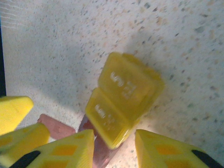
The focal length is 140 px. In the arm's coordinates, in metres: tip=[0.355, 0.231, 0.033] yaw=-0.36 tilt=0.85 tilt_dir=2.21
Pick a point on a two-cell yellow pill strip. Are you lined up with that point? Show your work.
Two-cell yellow pill strip: at (122, 98)
Going straight down, the gripper lands at: (114, 136)
Error right in the picture ≈ 0.008 m
Error up in the picture ≈ 0.027 m
Picture right, in the arm's axes = (cos(yaw), sin(yaw)) = (cos(-0.36), sin(-0.36)) = (0.936, -0.352)
Picture up, in the arm's axes = (-sin(yaw), cos(yaw)) = (0.352, 0.936)
Move = error right × picture right + error up × picture up = 0.008 × (0.936, -0.352) + 0.027 × (0.352, 0.936) = (0.017, 0.022) m
New position = tip + move = (0.355, 0.231) + (0.017, 0.022) = (0.372, 0.253) m
Distance to move = √(0.017² + 0.022²) = 0.028 m
Lined up (within 0.02 m)? 0.028 ≥ 0.02, so no
